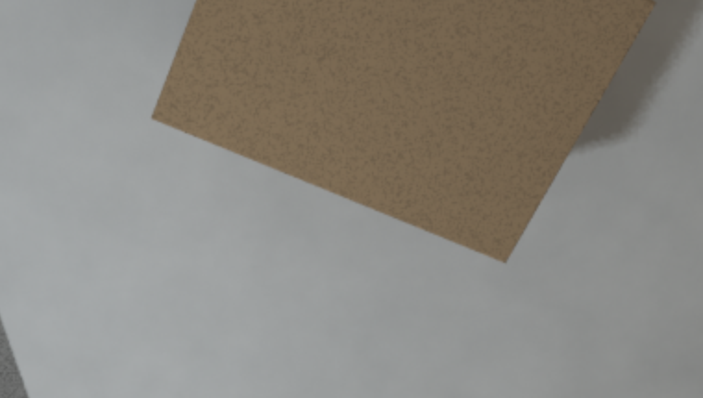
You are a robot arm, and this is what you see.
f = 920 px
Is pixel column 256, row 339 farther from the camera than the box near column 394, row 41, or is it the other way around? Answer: Pixel column 256, row 339
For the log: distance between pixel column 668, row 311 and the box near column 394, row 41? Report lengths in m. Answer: Roughly 0.26 m
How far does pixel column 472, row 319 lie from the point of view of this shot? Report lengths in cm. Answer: Roughly 51 cm
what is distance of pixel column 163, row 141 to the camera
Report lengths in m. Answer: Roughly 0.47 m
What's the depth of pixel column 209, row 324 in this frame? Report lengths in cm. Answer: Roughly 51 cm
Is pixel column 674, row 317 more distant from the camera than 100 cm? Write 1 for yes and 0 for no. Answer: 0
